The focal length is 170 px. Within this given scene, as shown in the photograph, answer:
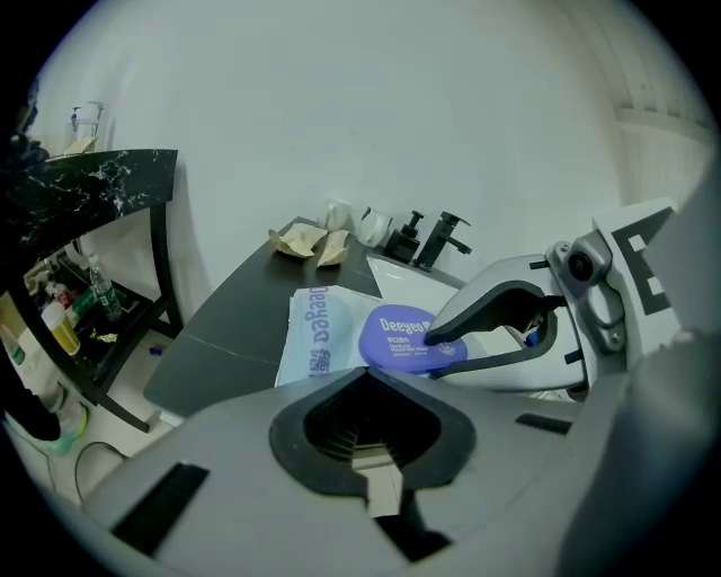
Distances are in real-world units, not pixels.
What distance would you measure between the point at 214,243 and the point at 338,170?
42.8 centimetres

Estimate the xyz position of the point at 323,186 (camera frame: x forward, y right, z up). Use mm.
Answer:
(397, -97, 261)

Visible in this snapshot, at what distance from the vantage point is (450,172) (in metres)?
0.40

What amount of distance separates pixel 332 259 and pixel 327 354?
144mm

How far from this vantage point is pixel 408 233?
454 millimetres

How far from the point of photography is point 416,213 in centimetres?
42.9

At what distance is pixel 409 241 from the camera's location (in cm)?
45.5

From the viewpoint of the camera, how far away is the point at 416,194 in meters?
0.43

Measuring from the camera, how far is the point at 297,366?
101 millimetres

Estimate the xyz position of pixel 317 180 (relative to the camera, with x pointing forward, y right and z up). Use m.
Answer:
(0.387, -0.113, 0.273)

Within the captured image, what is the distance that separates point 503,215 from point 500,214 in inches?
0.56

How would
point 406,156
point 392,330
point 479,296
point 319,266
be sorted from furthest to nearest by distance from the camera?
point 406,156 > point 319,266 > point 392,330 > point 479,296

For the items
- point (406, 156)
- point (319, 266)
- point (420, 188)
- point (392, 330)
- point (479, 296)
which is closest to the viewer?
point (479, 296)

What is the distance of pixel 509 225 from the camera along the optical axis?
0.50m

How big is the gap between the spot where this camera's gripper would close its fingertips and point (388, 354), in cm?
1.9

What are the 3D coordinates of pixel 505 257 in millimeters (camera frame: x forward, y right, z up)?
(577, 596, 123)

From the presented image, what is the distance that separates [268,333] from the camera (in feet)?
0.37

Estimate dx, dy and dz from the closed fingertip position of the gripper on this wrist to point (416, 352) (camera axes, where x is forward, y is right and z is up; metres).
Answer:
(0.014, 0.035, 0.003)

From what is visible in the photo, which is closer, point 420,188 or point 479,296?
point 479,296

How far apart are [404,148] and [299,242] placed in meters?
0.40

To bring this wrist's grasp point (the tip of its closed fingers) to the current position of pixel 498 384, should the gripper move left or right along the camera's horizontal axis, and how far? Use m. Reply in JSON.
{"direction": "right", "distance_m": 0.074}

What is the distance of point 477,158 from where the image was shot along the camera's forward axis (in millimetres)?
378

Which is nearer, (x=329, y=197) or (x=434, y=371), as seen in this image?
(x=434, y=371)

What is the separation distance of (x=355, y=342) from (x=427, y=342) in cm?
5.7

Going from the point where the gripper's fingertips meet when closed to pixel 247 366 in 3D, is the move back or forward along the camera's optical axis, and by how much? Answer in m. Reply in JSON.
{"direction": "back", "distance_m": 0.023}

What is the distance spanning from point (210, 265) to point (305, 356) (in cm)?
59.5

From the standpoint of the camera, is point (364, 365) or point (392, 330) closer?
point (364, 365)
